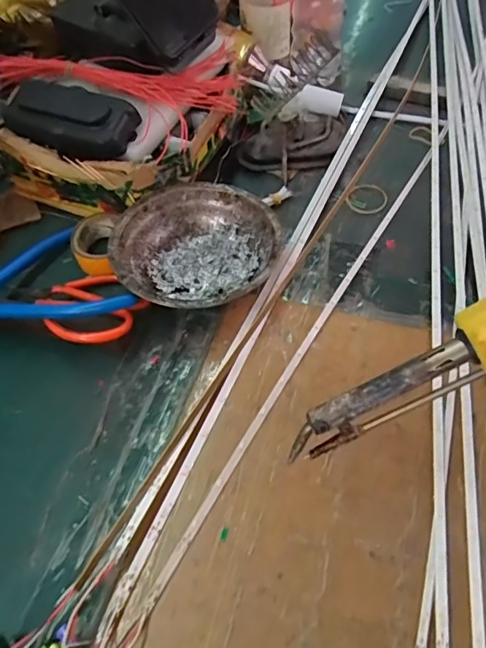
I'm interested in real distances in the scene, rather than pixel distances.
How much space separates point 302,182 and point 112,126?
0.586 feet

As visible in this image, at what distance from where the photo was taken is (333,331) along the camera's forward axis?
0.370 metres

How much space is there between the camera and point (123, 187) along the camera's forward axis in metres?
0.407

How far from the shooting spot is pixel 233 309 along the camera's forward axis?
38.8 centimetres

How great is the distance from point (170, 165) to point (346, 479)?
0.894 feet

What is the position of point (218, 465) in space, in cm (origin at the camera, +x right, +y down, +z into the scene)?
(-1.4, 8.4, 32.1)

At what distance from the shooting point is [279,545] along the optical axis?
29.4 centimetres

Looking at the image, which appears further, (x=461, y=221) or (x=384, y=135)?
(x=384, y=135)

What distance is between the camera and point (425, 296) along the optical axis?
0.386 meters

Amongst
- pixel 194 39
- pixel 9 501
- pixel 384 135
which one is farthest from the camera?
pixel 384 135

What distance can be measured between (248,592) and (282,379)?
0.399 feet

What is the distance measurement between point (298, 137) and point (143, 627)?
0.409 m

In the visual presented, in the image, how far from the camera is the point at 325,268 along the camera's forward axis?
1.341 ft

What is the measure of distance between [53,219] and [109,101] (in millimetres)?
126

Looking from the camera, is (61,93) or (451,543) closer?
(451,543)

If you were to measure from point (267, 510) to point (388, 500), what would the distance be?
0.070 metres

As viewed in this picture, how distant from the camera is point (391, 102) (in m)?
0.539

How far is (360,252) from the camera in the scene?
416 mm

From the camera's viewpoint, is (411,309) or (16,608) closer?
(16,608)

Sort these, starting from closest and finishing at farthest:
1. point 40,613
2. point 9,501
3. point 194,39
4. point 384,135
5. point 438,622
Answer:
point 438,622 < point 40,613 < point 9,501 < point 194,39 < point 384,135

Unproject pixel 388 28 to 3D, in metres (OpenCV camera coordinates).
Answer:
(0.215, -0.437, 0.692)

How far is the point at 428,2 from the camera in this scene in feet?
2.118

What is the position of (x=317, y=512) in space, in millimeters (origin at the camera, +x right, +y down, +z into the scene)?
(43, 107, 302)
